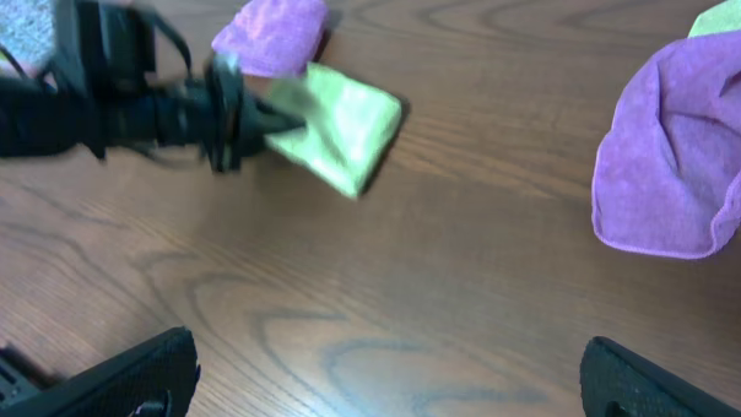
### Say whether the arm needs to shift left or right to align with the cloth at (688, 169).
right

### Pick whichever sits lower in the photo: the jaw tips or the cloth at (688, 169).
the jaw tips

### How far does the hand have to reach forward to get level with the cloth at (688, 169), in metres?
approximately 0.274m

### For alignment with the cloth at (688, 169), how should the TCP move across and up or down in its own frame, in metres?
right: 0.273m, then down: 0.037m

